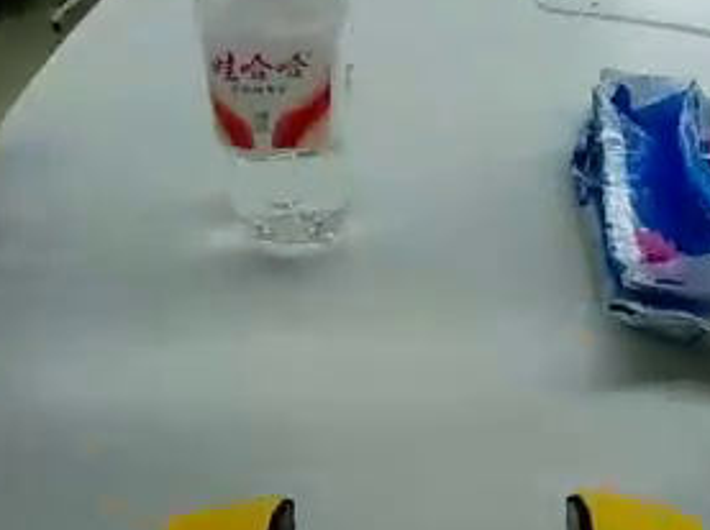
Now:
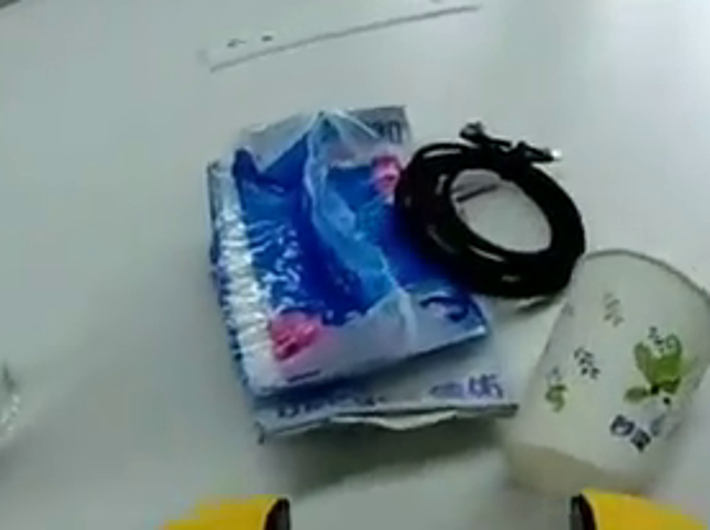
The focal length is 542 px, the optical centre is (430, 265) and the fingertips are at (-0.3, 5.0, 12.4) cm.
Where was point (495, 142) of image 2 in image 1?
out of view
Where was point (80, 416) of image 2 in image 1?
[413, 251]
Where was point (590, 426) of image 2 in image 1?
out of view
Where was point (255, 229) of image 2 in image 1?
[629, 153]
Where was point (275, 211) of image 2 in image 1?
[642, 146]
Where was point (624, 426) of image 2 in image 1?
out of view
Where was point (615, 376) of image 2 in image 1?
out of view
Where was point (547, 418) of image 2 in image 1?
out of view
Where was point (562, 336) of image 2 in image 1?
out of view
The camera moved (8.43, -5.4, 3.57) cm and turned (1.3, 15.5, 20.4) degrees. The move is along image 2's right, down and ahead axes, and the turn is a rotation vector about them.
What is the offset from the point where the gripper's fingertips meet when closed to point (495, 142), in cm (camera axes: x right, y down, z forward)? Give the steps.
Match in image 1: out of view, so can't triangulate
Depth by eye ≈ 31.0 cm
Right of the camera ≈ 3.9 cm
Down from the camera ≈ -7.2 cm
From the fingertips = (right, down, depth) − fingertips = (3.9, -7.2, 31.0) − (-0.3, 5.0, 12.4) = (4.2, -12.2, 18.6) cm
Between the fingers? no
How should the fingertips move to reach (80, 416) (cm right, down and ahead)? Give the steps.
Match in image 1: (413, 251)
Lens distortion: too large to triangulate
Depth by eye ≈ 19.9 cm
Right of the camera ≈ -15.6 cm
Down from the camera ≈ 6.8 cm
From the fingertips = (right, down, depth) − fingertips = (-15.6, 6.8, 19.9) − (-0.3, 5.0, 12.4) = (-15.3, 1.8, 7.5) cm
Between the fingers? no
